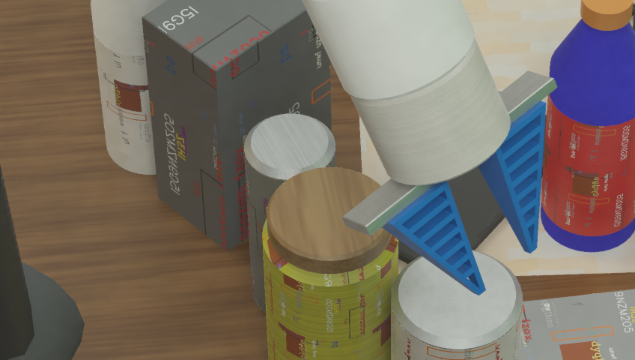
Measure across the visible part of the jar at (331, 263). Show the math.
Real size ≈ 7.5 cm
Edge pixels: (263, 263), (397, 263)
Size in pixels = 397 - 263 = 134 px
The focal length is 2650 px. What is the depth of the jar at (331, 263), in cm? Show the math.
Distance from the camera = focal length × real size / size in pixels = 2650 × 7.5 / 134 = 148.3 cm
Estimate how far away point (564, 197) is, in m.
1.621
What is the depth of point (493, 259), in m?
1.501
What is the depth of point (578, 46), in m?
1.547
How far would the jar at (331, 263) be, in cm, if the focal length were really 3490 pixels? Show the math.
Distance from the camera = focal length × real size / size in pixels = 3490 × 7.5 / 134 = 195.3 cm
